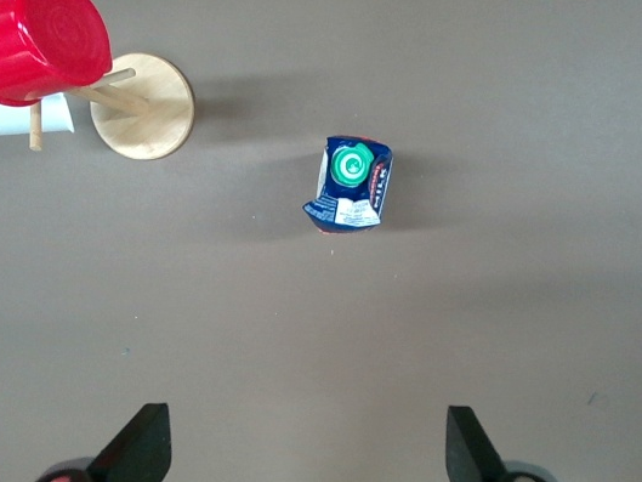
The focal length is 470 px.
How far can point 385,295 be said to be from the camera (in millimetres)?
587

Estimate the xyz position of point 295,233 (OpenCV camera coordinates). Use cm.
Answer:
(-3.1, -0.9, 58.4)

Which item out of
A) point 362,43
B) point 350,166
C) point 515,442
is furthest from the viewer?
point 515,442

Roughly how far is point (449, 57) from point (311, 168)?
20.7 cm

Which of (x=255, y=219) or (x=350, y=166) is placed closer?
(x=350, y=166)

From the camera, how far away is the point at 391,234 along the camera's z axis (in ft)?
1.897

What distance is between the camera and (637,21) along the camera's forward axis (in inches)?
21.00

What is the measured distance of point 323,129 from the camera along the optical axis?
0.568m

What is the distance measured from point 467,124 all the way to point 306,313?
0.304 meters

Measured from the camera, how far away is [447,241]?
57.5cm

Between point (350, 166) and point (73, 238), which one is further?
point (73, 238)

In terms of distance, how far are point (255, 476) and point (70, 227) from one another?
15.82 inches

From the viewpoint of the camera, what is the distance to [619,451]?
59.0 cm

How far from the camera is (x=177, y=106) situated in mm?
565

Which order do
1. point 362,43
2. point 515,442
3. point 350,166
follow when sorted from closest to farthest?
point 350,166 → point 362,43 → point 515,442

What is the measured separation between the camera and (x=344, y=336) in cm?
59.6

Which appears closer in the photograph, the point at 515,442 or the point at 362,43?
the point at 362,43

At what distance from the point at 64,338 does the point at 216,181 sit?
0.289 meters

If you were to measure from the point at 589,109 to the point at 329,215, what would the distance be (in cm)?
37.4

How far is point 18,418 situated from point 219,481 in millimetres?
281

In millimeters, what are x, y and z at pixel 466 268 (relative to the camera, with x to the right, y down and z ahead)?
(182, 35, 579)

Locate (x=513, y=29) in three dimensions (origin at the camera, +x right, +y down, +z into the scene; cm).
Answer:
(22.4, -24.5, 54.2)

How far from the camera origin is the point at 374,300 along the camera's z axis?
1.933 feet
